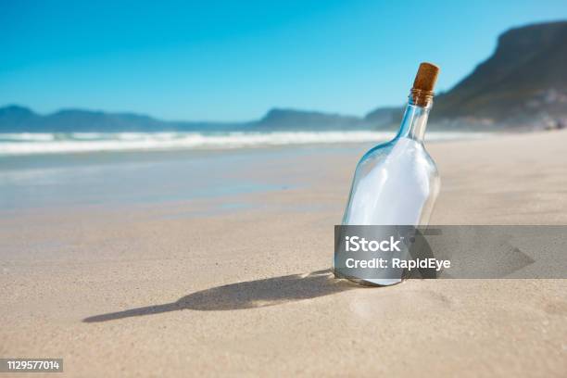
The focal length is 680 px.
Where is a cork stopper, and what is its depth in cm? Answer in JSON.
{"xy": [424, 83], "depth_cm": 72.4}
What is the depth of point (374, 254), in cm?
73.4
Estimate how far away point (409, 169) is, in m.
0.739
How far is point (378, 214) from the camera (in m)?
0.738
